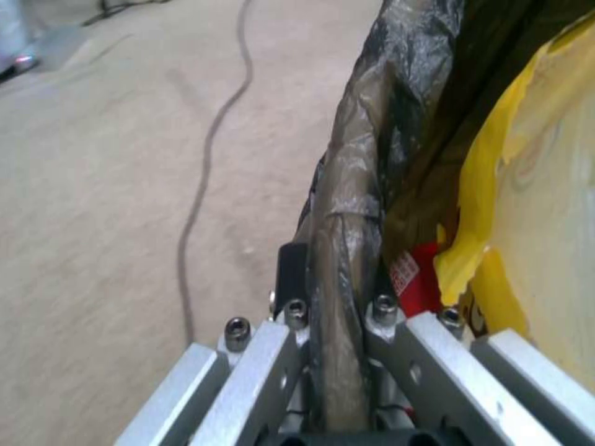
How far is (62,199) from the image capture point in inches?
26.55

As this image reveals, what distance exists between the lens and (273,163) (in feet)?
2.34

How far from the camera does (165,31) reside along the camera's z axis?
1.24m

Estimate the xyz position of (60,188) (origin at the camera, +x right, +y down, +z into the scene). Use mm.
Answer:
(-553, -67, 698)

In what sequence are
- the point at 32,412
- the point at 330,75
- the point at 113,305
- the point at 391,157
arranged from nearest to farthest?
1. the point at 391,157
2. the point at 32,412
3. the point at 113,305
4. the point at 330,75

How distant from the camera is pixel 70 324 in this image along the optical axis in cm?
49.5

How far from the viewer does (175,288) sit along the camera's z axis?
530 millimetres

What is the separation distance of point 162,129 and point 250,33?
54.4 cm

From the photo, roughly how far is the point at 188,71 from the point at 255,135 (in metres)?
0.41

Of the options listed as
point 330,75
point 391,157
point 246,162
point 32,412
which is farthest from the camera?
point 330,75

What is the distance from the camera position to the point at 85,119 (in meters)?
0.87

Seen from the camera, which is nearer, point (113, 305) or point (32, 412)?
point (32, 412)

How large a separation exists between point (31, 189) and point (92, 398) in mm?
496

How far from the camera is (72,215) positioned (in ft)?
2.11

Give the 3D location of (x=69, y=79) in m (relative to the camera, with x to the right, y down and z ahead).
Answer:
(-0.786, -0.378, 1.029)

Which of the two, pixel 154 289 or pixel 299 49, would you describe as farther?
pixel 299 49

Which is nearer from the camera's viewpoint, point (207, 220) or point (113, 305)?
point (113, 305)

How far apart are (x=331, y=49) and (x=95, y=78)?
80.9cm

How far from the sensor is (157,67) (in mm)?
1044

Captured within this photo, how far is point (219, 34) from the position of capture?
1186mm

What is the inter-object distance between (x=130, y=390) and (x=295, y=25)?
1123 millimetres

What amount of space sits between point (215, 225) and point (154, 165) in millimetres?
245

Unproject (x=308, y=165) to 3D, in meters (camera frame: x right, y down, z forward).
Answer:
(0.025, -0.106, 0.702)
